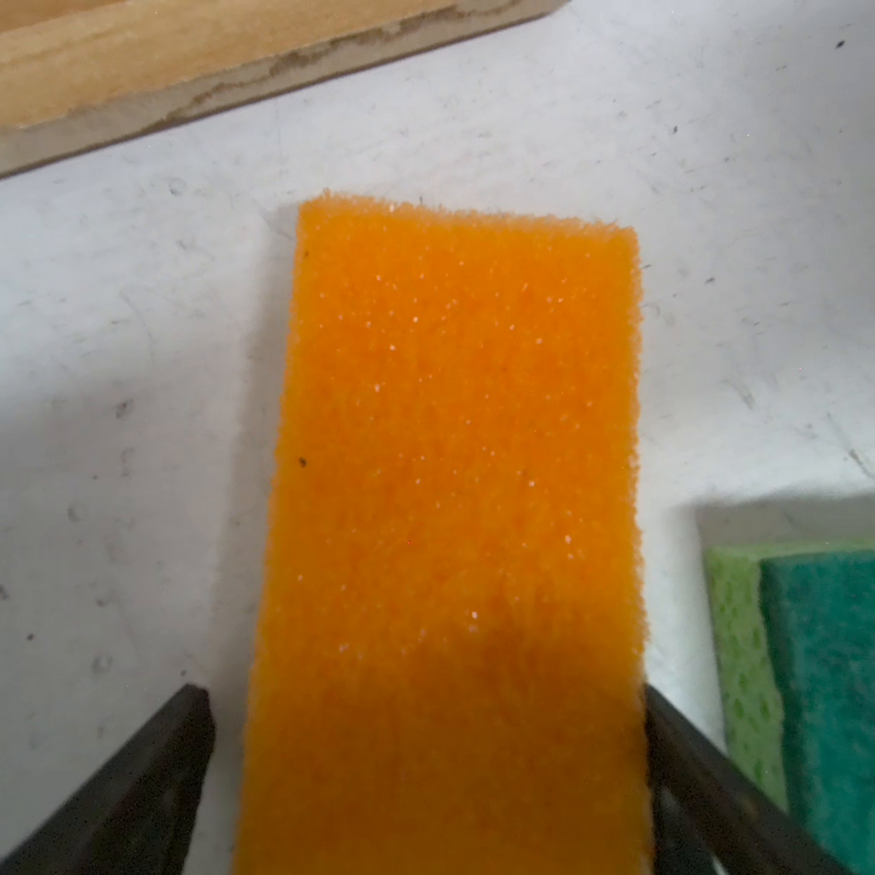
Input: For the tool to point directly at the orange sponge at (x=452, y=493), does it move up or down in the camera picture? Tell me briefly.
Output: Up.
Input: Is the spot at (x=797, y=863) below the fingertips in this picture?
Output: Yes.
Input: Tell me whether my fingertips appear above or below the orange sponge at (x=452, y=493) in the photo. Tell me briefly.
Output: In the photo, the fingertips are below the orange sponge at (x=452, y=493).
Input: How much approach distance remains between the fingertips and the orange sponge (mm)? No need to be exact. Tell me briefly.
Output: 13 millimeters.
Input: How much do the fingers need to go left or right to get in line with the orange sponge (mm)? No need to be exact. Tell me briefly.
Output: Looks like 8 millimeters to the right.
